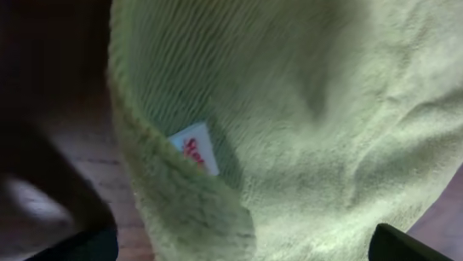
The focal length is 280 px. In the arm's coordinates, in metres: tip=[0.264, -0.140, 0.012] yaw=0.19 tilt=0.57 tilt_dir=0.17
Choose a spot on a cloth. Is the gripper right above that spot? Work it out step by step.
Cloth: at (329, 74)
Where the gripper would land: (206, 197)
Offset right in the image ≈ 0.061 m
Offset up in the image ≈ 0.043 m
Image right, in the arm's axes = (cos(yaw), sin(yaw)) = (cos(0.19), sin(0.19)) = (0.982, 0.189)
Image up, in the arm's axes = (-sin(yaw), cos(yaw)) = (-0.189, 0.982)
Move = offset right * image right + offset up * image up = 0.061 * (0.982, 0.189) + 0.043 * (-0.189, 0.982) = (0.052, 0.054) m
Goal = tip + move = (0.264, -0.140) + (0.052, 0.054) = (0.316, -0.086) m
Distance to move = sqrt(0.052^2 + 0.054^2) = 0.075 m
Lined up (within 0.02 m)? 0.075 >= 0.02, so no
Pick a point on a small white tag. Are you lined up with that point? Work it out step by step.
Small white tag: at (191, 142)
Where the gripper would land: (206, 197)
Offset right in the image ≈ -0.005 m
Offset up in the image ≈ 0.027 m
Image right, in the arm's axes = (cos(yaw), sin(yaw)) = (cos(0.19), sin(0.19)) = (0.982, 0.189)
Image up, in the arm's axes = (-sin(yaw), cos(yaw)) = (-0.189, 0.982)
Move = offset right * image right + offset up * image up = -0.005 * (0.982, 0.189) + 0.027 * (-0.189, 0.982) = (-0.010, 0.026) m
Goal = tip + move = (0.264, -0.140) + (-0.010, 0.026) = (0.254, -0.114) m
Distance to move = sqrt((-0.010)^2 + 0.026^2) = 0.028 m
Lined up (within 0.02 m)? 0.028 >= 0.02, so no
